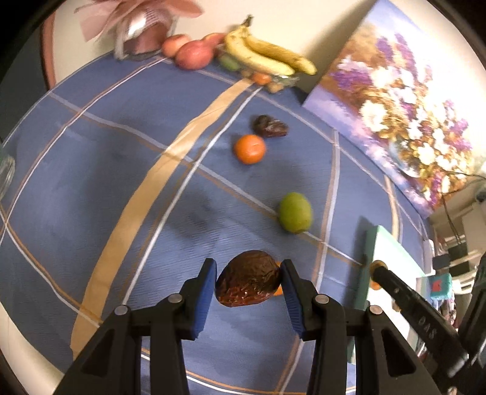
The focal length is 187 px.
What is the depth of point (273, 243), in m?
0.211
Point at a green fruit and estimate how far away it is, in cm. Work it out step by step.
Pixel: (295, 213)
Opposite edges: (277, 213), (313, 213)
Size in pixels = 313 - 277 = 36 px
True size: about 4.2 cm
Distance from the camera = focal length * true size / size in pixels = 187 * 4.2 / 36 = 21.8 cm
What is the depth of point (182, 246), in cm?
17.6
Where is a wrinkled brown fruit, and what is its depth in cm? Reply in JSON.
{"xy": [247, 279], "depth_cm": 10.1}
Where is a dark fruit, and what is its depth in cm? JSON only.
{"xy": [270, 127], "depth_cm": 25.4}
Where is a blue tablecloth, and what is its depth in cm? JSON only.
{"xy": [100, 170], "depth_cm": 16.8}
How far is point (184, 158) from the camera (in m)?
0.211
